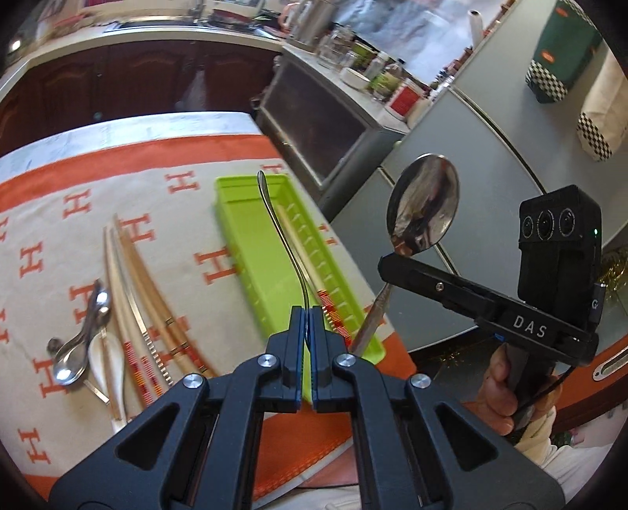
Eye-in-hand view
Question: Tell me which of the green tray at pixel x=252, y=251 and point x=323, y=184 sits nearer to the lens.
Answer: The green tray at pixel x=252, y=251.

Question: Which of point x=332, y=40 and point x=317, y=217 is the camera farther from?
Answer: Point x=332, y=40.

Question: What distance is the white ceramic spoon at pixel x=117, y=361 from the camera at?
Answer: ~17.2 cm.

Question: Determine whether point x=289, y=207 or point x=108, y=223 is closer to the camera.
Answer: Point x=108, y=223.

